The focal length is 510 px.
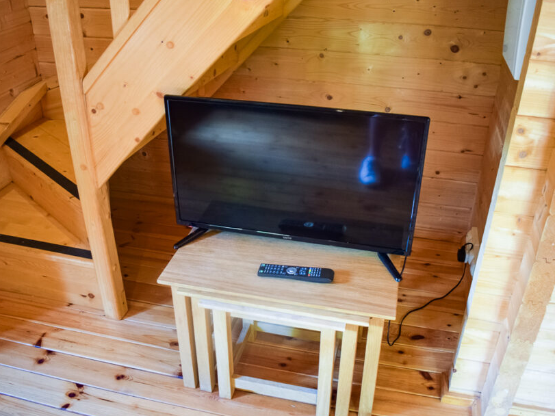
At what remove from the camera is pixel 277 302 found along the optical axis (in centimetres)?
169

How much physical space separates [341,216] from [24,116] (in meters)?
1.87

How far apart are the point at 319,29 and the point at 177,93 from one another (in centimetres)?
98

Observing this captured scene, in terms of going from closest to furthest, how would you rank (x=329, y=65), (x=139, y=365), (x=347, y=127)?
1. (x=347, y=127)
2. (x=139, y=365)
3. (x=329, y=65)

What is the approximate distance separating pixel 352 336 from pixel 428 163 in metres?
1.25

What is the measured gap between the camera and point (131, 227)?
2.95 meters

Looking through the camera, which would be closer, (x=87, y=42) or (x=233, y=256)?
(x=233, y=256)

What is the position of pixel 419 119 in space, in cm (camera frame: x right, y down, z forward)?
(44, -27, 156)

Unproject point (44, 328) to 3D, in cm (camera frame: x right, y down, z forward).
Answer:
(-102, 53, 227)

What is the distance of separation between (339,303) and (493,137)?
1.20 metres

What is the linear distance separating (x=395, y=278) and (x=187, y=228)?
58.5 inches

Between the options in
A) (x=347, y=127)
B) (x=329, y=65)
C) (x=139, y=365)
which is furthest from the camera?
(x=329, y=65)

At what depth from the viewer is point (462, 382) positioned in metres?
1.91

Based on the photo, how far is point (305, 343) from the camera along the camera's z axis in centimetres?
221

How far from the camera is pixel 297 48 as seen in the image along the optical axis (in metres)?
2.49

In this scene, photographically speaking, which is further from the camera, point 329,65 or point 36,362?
point 329,65

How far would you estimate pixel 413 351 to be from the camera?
7.06 ft

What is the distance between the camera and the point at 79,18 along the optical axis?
1799 millimetres

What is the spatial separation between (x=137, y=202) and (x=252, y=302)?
1726mm

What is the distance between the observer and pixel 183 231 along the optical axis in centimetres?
290

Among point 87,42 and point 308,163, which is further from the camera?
point 87,42

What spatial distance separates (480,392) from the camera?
75.7 inches

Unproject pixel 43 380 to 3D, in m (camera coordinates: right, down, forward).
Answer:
(-0.92, 0.67, 2.03)
